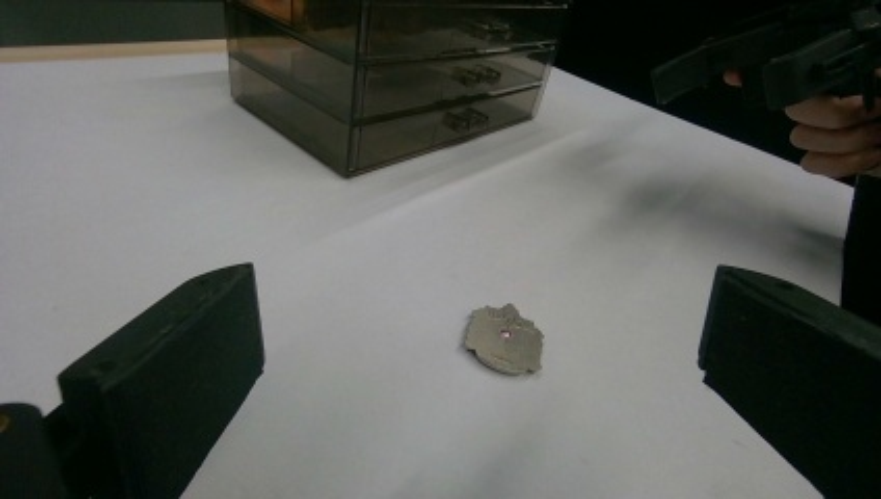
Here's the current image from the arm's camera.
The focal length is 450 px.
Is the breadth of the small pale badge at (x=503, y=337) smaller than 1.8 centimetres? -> Nope.
